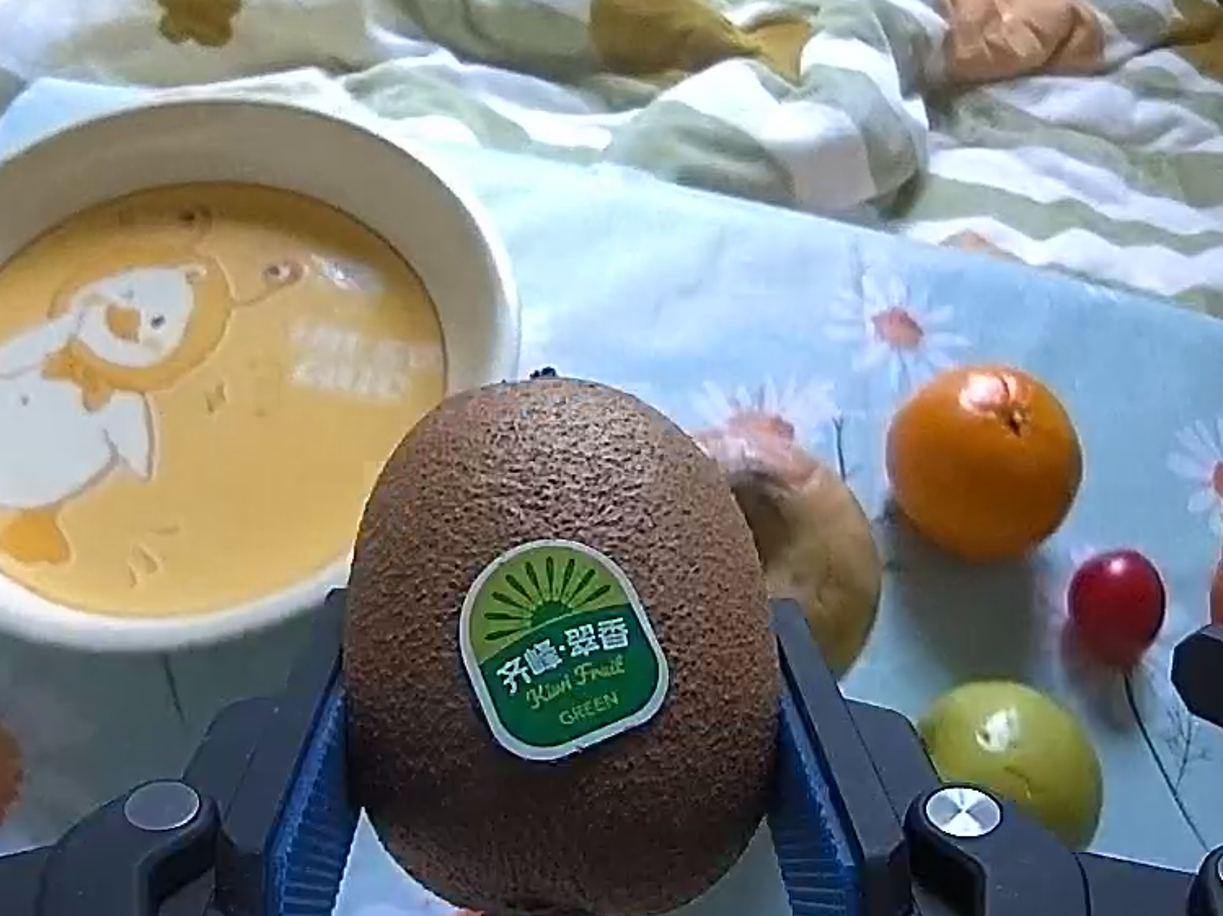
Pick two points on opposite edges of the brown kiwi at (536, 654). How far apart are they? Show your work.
True size ≈ 4.3 cm
Edge pixels: (344, 662), (774, 645)
Size in pixels = sqrt((774 - 344)^2 + (662 - 645)^2) = 430 px
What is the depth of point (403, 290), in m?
0.31
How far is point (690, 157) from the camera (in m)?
0.54
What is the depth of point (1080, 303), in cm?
36.2
